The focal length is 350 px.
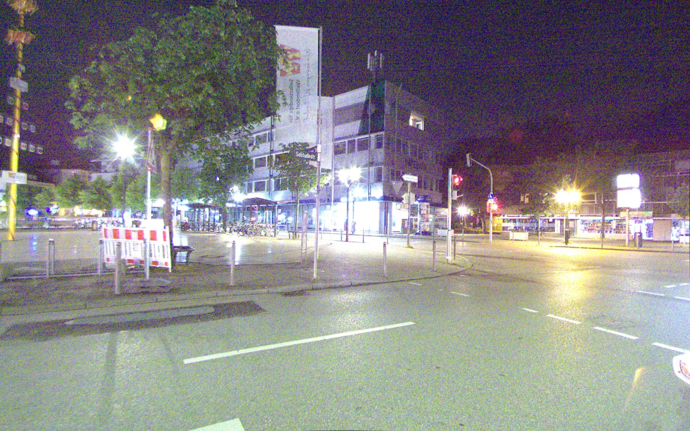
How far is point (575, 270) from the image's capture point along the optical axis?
36.4ft

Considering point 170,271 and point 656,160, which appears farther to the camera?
point 656,160

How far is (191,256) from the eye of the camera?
37.7 feet

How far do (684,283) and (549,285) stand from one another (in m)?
3.59

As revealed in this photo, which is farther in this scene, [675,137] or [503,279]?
[675,137]

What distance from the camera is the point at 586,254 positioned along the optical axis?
58.0 ft

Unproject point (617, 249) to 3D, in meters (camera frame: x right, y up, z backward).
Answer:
(15.73, -1.76, -20.65)

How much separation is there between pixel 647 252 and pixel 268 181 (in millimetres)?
42807

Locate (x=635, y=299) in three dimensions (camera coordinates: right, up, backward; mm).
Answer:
(5553, -1505, -6814)

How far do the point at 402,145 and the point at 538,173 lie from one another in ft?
55.2

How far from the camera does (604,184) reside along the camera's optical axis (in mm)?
40165

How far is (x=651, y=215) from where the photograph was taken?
43165 mm

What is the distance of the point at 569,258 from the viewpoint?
15.4 metres

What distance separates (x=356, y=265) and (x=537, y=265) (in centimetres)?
663

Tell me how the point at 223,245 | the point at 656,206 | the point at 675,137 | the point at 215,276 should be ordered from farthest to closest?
the point at 675,137 → the point at 656,206 → the point at 223,245 → the point at 215,276

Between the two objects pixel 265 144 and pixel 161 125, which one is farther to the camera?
pixel 265 144

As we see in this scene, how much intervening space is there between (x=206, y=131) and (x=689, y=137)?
192ft

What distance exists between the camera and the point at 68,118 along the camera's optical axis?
729 centimetres

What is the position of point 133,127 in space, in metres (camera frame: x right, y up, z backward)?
(-5.13, 2.08, -8.47)

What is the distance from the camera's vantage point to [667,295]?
737 cm

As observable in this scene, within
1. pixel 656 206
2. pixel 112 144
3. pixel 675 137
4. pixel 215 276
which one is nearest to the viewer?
pixel 215 276

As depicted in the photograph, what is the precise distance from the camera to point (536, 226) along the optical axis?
149 feet

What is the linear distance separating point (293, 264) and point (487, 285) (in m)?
5.40
